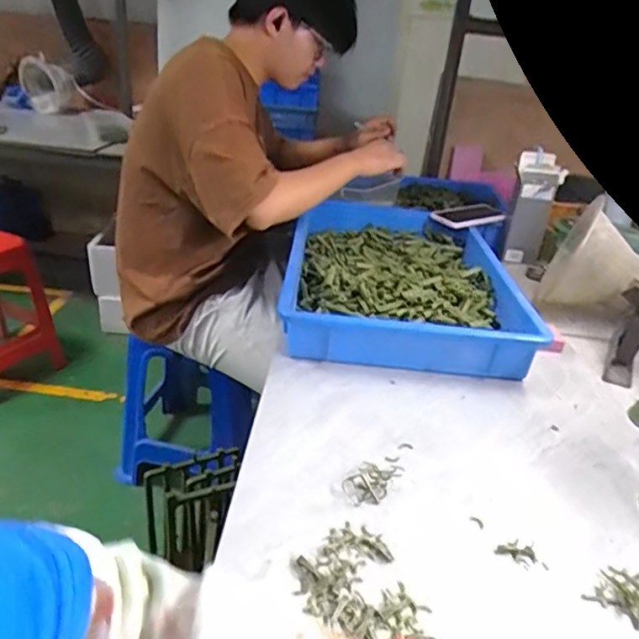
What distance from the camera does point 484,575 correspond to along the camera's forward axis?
1.612 ft

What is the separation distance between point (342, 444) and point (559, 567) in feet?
0.785

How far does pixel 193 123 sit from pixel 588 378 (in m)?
0.772

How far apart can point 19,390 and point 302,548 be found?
165.7 centimetres

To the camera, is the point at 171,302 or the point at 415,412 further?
the point at 171,302

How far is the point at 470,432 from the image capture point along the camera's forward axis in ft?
2.200

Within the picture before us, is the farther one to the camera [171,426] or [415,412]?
[171,426]

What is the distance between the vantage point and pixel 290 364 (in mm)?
762

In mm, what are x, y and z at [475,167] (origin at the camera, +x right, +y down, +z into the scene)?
(434, -423, 1568)

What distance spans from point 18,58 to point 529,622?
2.192m

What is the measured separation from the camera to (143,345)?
4.388 ft

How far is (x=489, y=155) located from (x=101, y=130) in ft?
4.117

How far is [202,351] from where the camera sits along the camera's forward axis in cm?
121.2

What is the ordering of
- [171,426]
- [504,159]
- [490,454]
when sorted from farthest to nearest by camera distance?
[171,426] → [504,159] → [490,454]

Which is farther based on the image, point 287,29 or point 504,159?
point 504,159

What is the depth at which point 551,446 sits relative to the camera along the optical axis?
2.192 ft

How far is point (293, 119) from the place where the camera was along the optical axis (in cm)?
195.3

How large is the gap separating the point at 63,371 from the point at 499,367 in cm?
170.0

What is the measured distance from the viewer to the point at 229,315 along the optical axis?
46.07 inches

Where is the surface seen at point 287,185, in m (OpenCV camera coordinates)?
(-0.059, -0.246, 1.033)

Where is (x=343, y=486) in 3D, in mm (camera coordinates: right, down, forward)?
(24, 167, 565)

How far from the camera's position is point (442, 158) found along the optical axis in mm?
1562

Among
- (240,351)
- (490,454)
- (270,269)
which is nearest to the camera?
(490,454)
